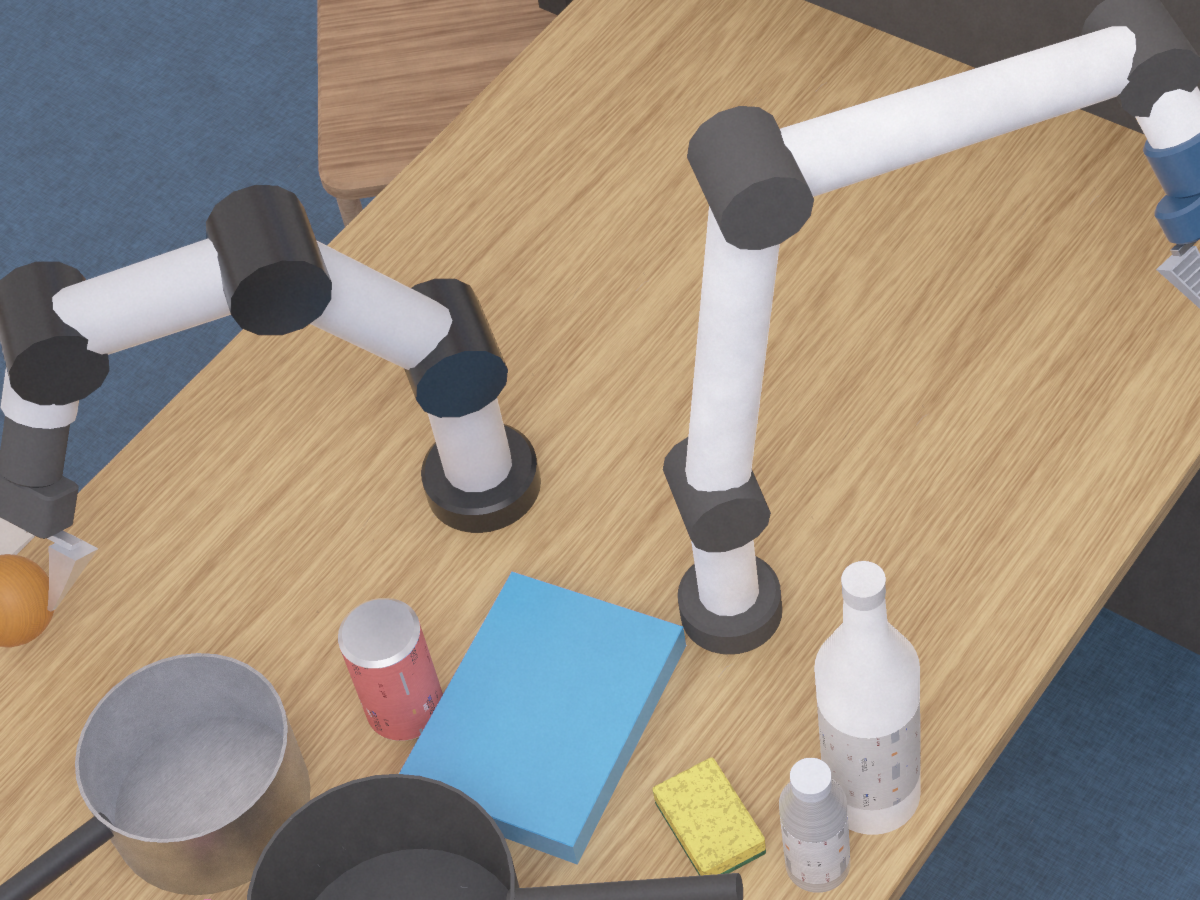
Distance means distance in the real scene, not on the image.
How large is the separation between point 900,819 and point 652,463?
418 mm

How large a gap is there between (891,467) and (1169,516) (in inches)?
29.33

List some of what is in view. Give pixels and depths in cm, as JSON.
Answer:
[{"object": "bottle", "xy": [814, 827], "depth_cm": 165.9}, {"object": "box", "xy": [548, 711], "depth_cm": 182.8}]

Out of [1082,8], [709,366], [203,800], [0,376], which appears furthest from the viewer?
[0,376]

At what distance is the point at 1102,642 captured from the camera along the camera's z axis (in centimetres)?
279.2

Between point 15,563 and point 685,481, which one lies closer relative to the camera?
point 685,481

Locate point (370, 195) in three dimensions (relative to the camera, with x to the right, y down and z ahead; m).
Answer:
(-0.284, -0.315, 2.790)

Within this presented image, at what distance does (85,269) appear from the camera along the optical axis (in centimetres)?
338.3

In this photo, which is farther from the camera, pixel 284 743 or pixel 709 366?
pixel 284 743

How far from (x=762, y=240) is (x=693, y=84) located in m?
0.823

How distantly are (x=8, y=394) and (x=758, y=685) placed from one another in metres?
0.649

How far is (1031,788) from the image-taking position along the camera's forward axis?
2.682 meters

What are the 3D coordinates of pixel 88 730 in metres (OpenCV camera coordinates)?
(-0.407, 0.223, 1.796)

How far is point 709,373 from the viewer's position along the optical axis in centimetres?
162.8

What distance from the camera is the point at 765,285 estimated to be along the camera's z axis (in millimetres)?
1560

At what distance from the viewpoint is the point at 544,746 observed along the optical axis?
1808 mm

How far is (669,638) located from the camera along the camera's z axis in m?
1.857

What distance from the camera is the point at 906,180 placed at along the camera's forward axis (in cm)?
217.9
